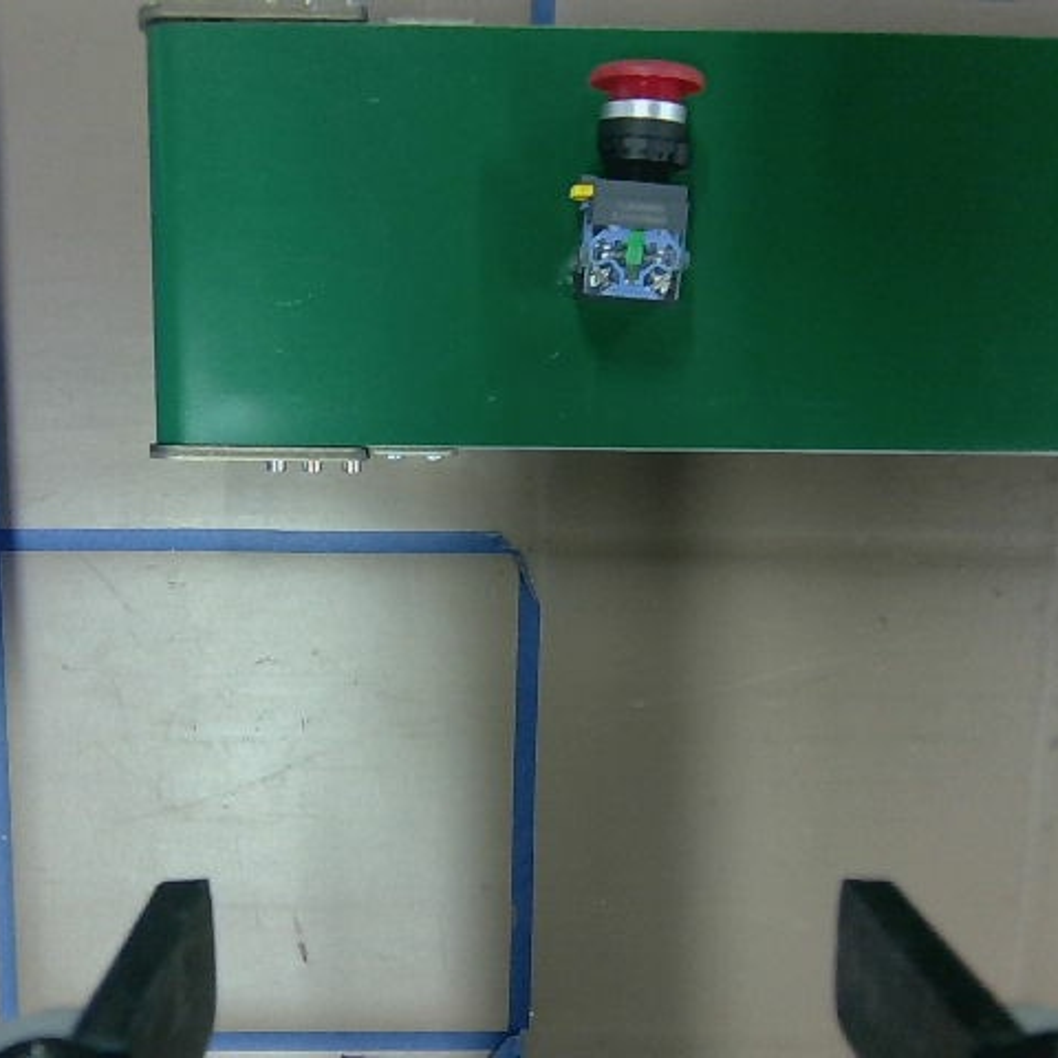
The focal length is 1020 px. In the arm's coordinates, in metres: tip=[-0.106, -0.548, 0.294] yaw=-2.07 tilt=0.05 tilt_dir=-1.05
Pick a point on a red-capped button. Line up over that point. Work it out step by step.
Red-capped button: at (633, 78)
Where the gripper would land: (471, 612)
Gap right in the picture ~ 0.058 m
Gap up in the picture ~ 0.201 m
Picture right, in the arm's axes = (cos(yaw), sin(yaw)) = (cos(-2.07), sin(-2.07)) = (-0.479, -0.878)
Picture up, in the arm's axes = (-sin(yaw), cos(yaw)) = (0.878, -0.479)
Move = gap right * picture right + gap up * picture up = 0.058 * (-0.479, -0.878) + 0.201 * (0.878, -0.479) = (0.149, -0.147) m
Target = tip + move = (-0.106, -0.548) + (0.149, -0.147) = (0.043, -0.695) m
Distance to move = sqrt(0.149**2 + (-0.147)**2) = 0.209 m
Lined up to begin with (within 0.02 m)? 0.209 >= 0.02, so no
